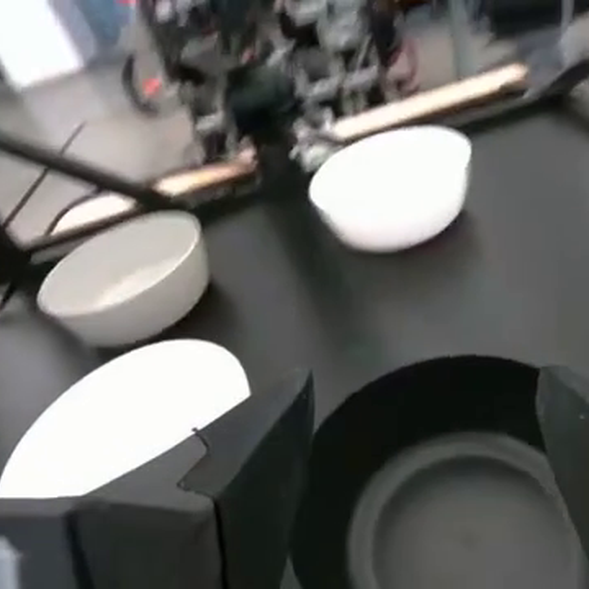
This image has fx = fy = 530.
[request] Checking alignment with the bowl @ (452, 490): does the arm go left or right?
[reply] right
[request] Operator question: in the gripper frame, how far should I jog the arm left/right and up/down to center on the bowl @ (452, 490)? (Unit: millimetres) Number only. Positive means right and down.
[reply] (37, 167)
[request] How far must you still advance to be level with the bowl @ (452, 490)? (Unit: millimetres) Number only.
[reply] 164
